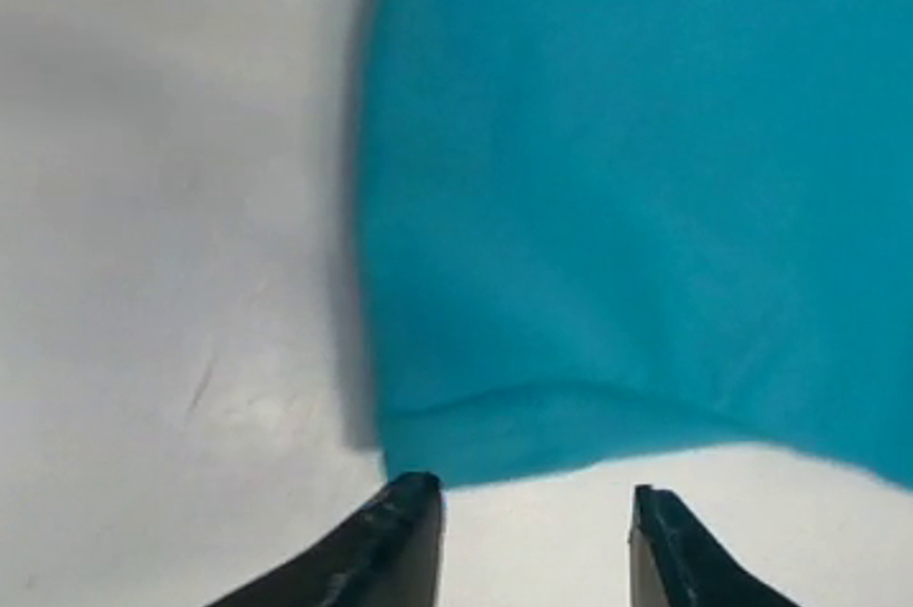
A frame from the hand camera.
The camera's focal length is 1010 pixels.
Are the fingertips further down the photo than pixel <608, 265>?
Yes
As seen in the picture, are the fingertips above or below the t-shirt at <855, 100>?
Below
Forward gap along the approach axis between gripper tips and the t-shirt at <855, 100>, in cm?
15.2 cm
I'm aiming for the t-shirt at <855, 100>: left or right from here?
Right
